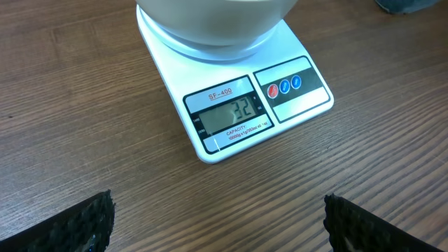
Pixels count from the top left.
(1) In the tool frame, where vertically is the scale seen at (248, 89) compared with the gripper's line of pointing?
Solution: 0.9cm up
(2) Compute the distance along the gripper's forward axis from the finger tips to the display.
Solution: 11.5cm
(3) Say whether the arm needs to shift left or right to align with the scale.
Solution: right
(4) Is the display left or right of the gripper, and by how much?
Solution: 0.5cm right
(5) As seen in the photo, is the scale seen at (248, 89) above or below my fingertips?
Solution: above
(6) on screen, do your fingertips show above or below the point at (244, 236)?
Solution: above
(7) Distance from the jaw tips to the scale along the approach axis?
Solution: 13.6cm
